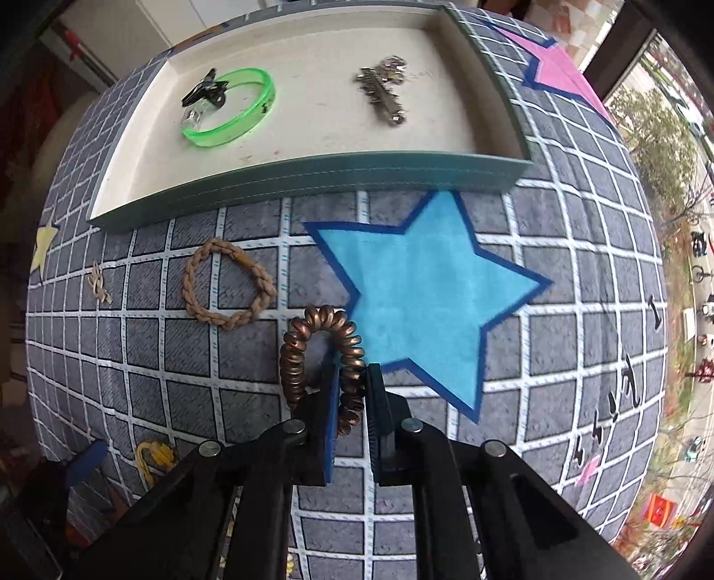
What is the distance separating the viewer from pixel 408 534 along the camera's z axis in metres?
0.11

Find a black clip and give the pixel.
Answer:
[203, 87]

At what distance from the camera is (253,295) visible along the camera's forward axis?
0.439 feet

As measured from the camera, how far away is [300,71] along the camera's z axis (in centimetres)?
14.8

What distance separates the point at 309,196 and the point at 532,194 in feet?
0.42

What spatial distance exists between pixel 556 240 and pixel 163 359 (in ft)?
0.79

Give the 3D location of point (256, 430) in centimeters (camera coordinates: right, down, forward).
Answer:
(-4.8, 6.5, 12.6)

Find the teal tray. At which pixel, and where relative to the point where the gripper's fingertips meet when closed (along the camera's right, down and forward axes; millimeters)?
(313, 176), offset (-18, -95, -14)

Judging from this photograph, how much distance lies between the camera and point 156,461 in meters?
0.13

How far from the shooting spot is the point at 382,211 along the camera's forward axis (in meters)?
0.13

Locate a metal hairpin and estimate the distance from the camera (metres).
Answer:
(382, 89), 0.137 metres

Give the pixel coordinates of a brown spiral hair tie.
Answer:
(313, 344)

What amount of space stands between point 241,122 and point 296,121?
37 mm

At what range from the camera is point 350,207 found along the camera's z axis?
0.13 m

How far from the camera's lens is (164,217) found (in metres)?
0.14

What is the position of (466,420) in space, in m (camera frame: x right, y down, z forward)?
(0.057, 0.057, 0.117)

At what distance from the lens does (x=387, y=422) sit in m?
0.08

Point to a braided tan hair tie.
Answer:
(228,286)

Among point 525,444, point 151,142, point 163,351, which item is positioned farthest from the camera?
point 151,142

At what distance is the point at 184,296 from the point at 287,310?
65 millimetres

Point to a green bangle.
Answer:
[232,107]

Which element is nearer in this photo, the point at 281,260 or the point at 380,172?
the point at 380,172
